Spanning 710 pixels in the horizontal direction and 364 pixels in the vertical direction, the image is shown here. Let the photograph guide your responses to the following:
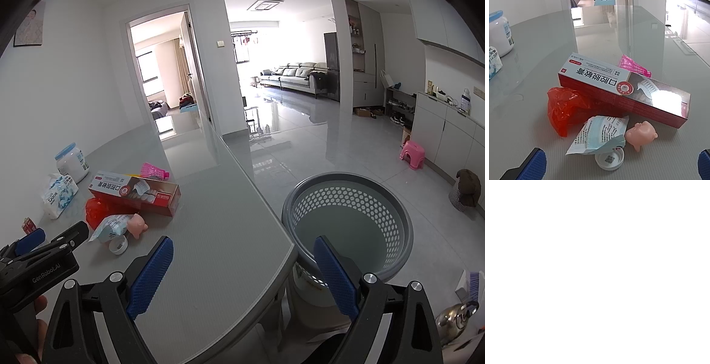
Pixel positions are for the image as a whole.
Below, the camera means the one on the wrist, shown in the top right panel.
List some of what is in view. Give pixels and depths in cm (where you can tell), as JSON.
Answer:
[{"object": "white cap", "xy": [610, 161], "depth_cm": 24.9}, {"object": "crumpled red plastic bag", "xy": [568, 111], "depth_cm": 28.0}, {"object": "pink pig toy", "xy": [641, 136], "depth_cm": 24.2}, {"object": "pink shuttlecock", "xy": [633, 66]}, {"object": "light-blue wrapper", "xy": [599, 136], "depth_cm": 22.5}, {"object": "blue-lidded white jar", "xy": [493, 32], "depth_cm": 56.3}]

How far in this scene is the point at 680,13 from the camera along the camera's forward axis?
11.230 feet

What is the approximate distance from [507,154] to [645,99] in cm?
24.3

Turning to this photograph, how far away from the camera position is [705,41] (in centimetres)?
229.3

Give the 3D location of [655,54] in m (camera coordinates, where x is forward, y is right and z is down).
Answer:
(0.490, 0.149, -0.096)

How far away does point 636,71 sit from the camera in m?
0.376

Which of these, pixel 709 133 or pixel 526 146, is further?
pixel 526 146

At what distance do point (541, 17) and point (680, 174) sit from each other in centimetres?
108.7

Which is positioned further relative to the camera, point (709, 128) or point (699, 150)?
point (709, 128)

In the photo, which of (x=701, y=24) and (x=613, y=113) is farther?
(x=701, y=24)

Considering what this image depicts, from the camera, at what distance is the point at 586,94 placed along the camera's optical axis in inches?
11.39

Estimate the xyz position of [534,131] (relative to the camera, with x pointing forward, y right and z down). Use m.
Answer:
(0.319, -0.117, 0.072)

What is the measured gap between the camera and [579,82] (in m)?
0.282

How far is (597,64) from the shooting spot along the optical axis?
11.83 inches

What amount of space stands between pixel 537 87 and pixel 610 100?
0.725ft

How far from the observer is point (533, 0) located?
181.4cm

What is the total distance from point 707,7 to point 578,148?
203.64 inches

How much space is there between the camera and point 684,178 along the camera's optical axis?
21.1 cm
